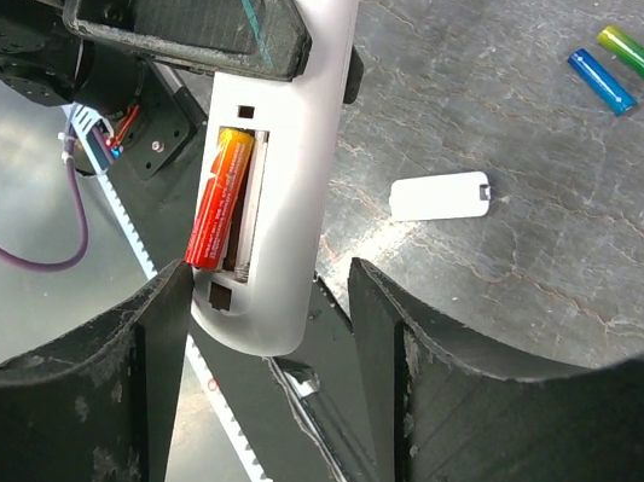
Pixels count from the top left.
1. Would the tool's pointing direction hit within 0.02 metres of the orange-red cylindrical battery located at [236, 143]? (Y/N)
N
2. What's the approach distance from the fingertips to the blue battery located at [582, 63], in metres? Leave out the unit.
0.144
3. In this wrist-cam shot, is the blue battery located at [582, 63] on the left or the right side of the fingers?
right
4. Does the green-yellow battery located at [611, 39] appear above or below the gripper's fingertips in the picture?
above
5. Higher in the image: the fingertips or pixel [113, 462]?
the fingertips
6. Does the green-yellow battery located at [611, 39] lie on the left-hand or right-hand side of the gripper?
right
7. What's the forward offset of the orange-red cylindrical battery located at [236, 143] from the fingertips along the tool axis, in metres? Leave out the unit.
0.021
